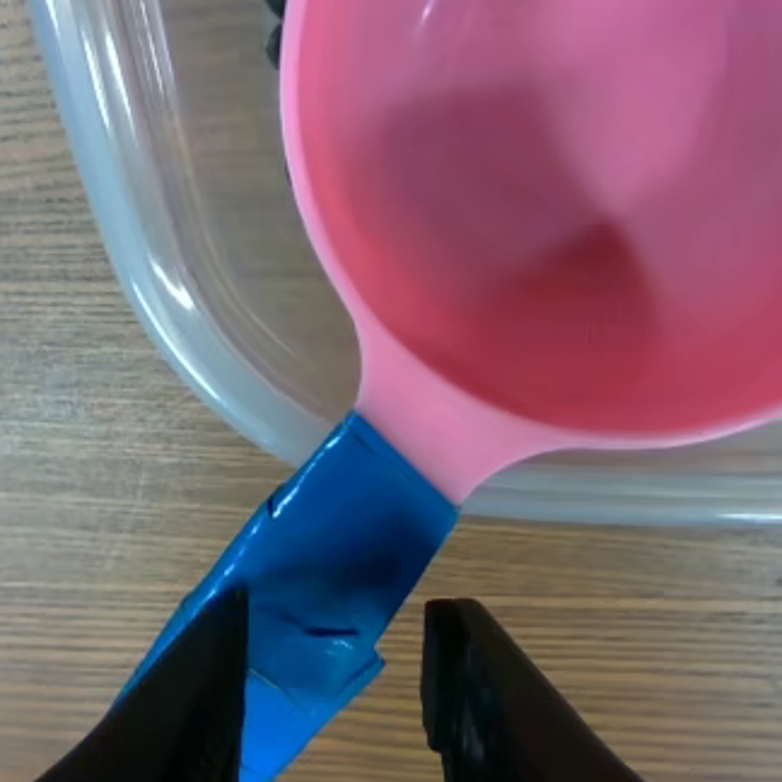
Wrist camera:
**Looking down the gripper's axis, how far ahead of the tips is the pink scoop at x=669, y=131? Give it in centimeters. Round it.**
~5 cm

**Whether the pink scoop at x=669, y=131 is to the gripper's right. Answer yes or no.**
yes

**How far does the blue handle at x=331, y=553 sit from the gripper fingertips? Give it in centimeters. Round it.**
~1 cm

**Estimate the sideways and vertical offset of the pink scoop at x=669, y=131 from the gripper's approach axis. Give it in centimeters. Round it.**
5 cm to the right; 5 cm up

